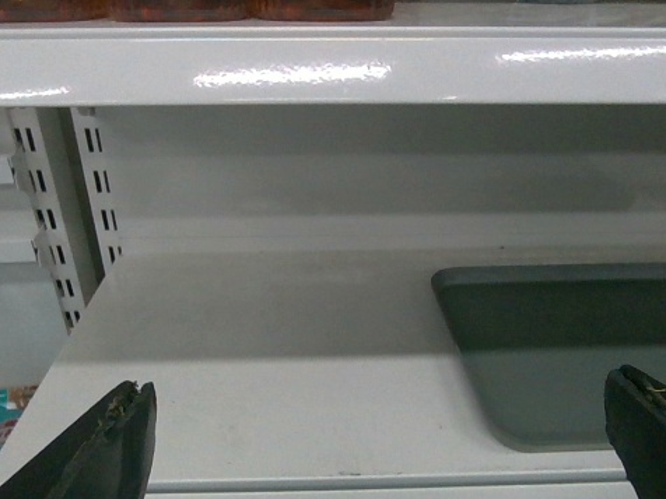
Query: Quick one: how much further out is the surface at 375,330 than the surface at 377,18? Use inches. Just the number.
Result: 10.1
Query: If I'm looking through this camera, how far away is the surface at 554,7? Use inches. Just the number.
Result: 14.0
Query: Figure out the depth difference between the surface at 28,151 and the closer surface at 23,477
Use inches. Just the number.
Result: 20.9
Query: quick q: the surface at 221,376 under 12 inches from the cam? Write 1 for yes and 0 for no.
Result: 0
